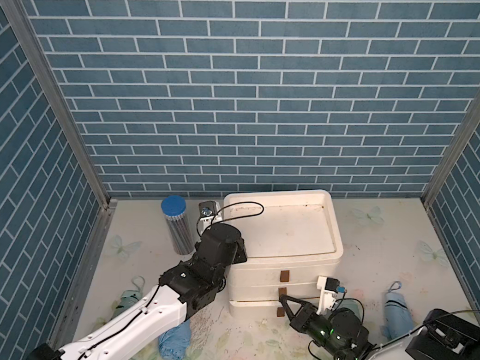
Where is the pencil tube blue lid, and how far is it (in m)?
(174, 207), 0.933 m
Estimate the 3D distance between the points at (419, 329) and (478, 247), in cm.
61.6
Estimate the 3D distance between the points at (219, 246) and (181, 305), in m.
0.12
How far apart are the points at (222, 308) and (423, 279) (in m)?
0.61
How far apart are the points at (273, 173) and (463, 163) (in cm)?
60.8
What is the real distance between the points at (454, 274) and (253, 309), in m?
0.64
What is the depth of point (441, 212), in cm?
120.8
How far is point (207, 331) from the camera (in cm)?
92.1
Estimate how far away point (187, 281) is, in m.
0.57
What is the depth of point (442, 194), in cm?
120.6
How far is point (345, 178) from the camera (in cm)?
121.0
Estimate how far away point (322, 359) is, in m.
0.79
